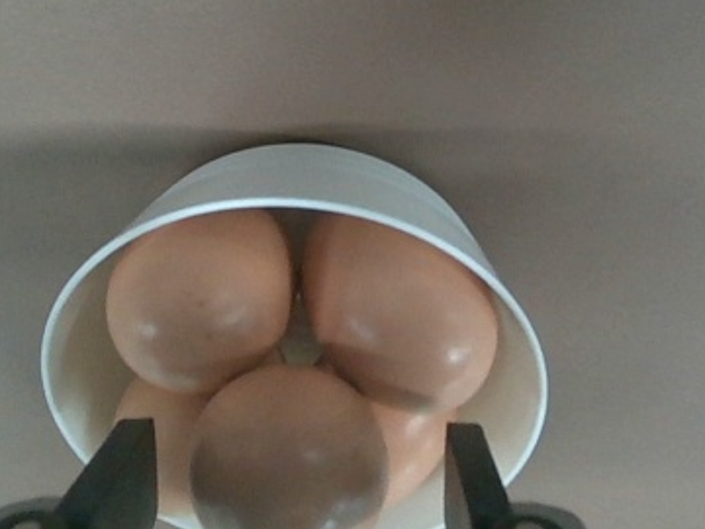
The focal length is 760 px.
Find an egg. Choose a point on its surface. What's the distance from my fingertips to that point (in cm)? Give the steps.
Where the fingertips would meet: at (305, 463), depth ≈ 16.4 cm
Egg: at (200, 290), depth ≈ 15.6 cm
Forward = object depth − fingertip depth = 15.6 − 16.4 = -0.8 cm
Right of the fingertips ≈ -2.1 cm
Down from the fingertips ≈ -3.8 cm
Total distance = √(forward² + right² + down²) = √((-0.8)² + (-2.1)² + (-3.8)²) = 4.4 cm
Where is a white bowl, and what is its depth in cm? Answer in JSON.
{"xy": [326, 179], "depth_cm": 16.8}
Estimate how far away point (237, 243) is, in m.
0.163
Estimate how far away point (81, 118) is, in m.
0.190
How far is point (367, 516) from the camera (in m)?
0.153
